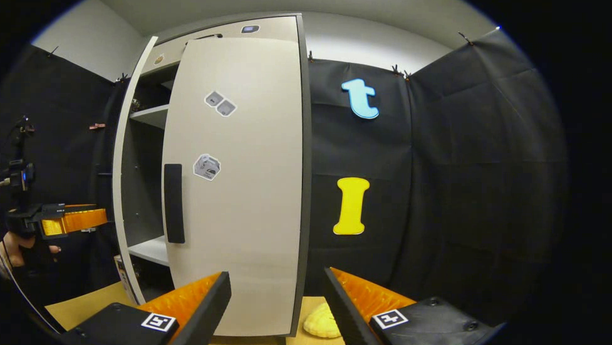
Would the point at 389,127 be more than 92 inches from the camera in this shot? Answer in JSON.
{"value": false}
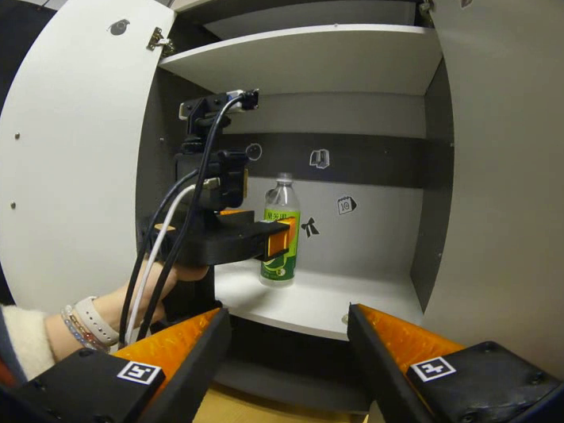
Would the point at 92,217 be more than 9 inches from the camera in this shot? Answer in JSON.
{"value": true}
